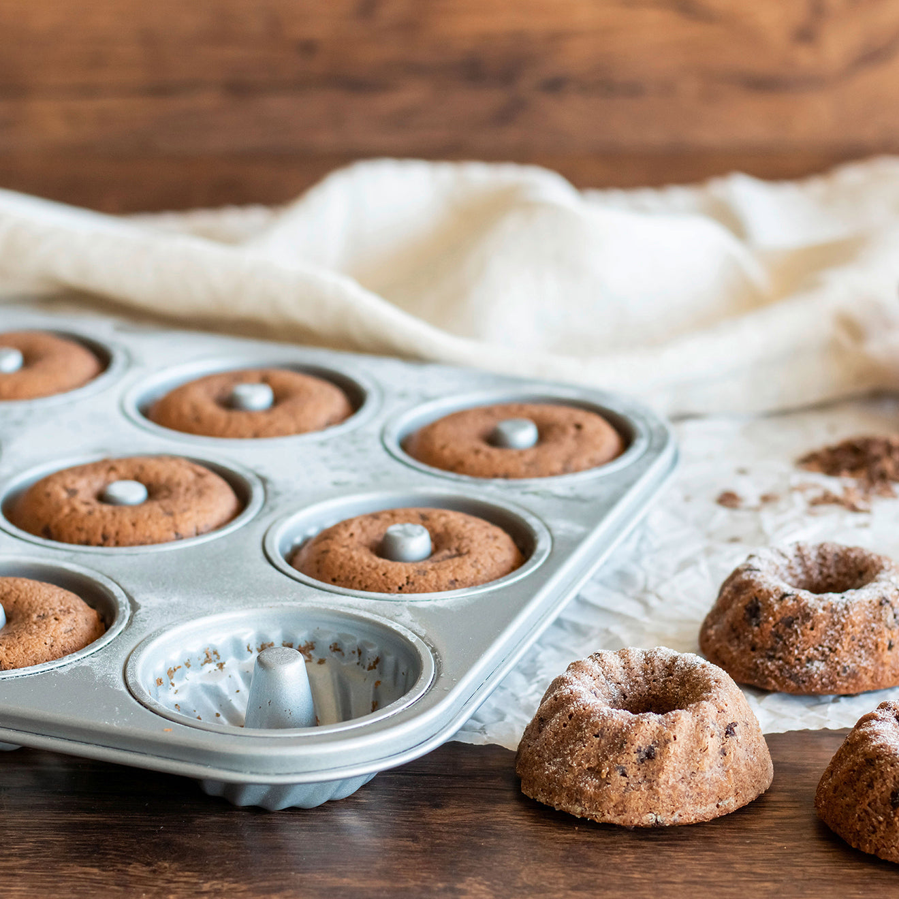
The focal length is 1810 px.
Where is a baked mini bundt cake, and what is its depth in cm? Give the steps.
Location: (643, 741)
Edges: (522, 739), (766, 744)
Size in the image = √((766 - 522)² + (744 - 739)²) = 244 px
Physical size ≈ 8.2 cm
Depth = focal length × physical size / size in the image = 1810 × 8.2 / 244 = 60.8 cm
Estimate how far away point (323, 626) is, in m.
0.66
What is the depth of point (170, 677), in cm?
64.3
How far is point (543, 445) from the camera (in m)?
0.84
